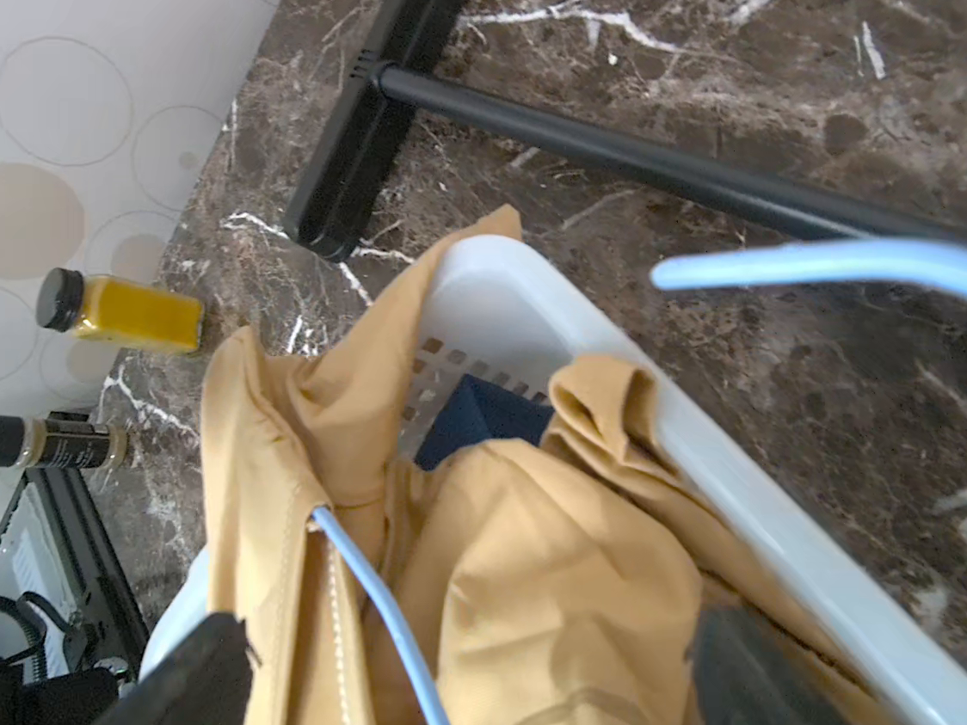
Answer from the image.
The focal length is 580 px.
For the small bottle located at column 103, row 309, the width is 0.044 m.
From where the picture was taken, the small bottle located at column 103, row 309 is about 0.422 m away.
